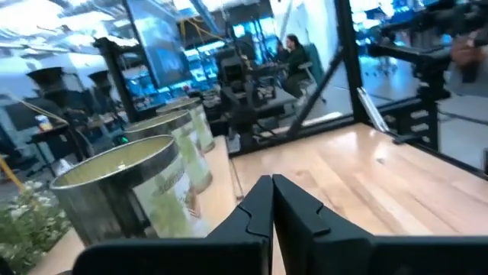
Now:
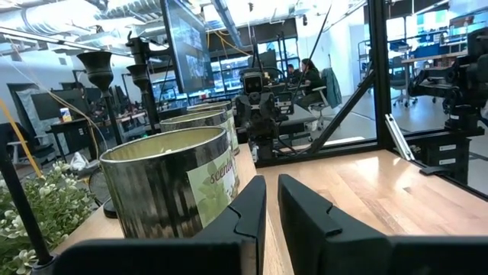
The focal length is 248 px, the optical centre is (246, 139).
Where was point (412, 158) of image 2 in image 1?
[385, 129]
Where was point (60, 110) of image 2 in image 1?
[38, 118]
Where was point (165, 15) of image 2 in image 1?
[128, 12]
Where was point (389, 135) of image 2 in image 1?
[363, 109]
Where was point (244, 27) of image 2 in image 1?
[218, 11]
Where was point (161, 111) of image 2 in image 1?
[143, 109]
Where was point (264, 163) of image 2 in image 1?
[246, 150]
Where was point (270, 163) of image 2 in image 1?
[252, 149]
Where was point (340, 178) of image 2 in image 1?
[319, 156]
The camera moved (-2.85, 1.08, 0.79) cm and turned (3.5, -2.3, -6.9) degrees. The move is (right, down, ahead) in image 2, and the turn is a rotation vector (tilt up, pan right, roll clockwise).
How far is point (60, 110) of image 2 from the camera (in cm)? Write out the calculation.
Match in image 1: (38, 118)
Lens distortion: small
With the camera's turn undone = (38, 118) rotated by (-3.5, 2.3, 6.9) degrees = (59, 110)
Shift in x = 59 - 60 = -1 px, too small to triangulate
Depth by eye ~ 326.6 cm
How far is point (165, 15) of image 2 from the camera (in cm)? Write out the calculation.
Match in image 1: (128, 12)
Lens distortion: small
With the camera's turn undone = (128, 12) rotated by (-3.5, 2.3, 6.9) degrees = (158, 21)
Shift in x = 158 - 165 = -7 px, too small to triangulate
Depth by eye ~ 90.5 cm
